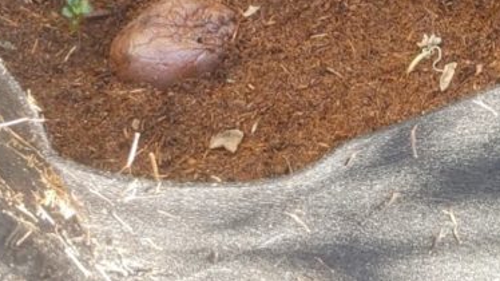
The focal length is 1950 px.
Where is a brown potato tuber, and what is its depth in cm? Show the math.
Pixel: (174, 40)
Opposite edges: (111, 64), (235, 15)
Size in pixels = √((235 − 111)² + (64 − 15)²) = 133 px
Physical size ≈ 5.2 cm
Distance from the camera = focal length × physical size ÷ size in pixels = 1950 × 5.2 ÷ 133 = 76.2 cm
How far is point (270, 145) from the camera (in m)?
0.737
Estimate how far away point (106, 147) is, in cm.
73.3
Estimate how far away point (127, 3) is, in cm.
77.5
